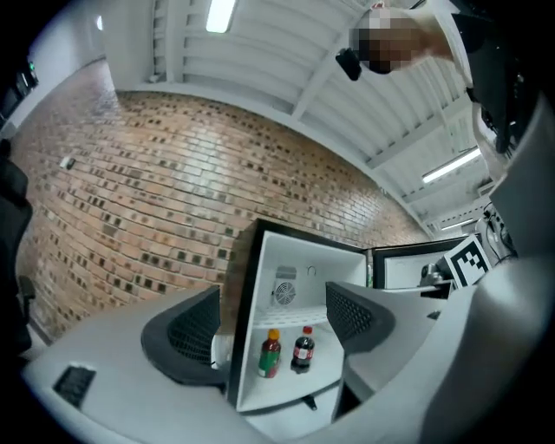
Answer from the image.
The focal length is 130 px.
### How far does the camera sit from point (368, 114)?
1.181 meters

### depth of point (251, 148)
0.936 meters

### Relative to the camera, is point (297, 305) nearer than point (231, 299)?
no

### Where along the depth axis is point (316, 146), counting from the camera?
1.311 meters

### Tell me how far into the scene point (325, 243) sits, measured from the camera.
0.326 meters

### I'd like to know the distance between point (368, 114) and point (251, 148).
1.600 meters

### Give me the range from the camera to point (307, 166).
1.134 meters

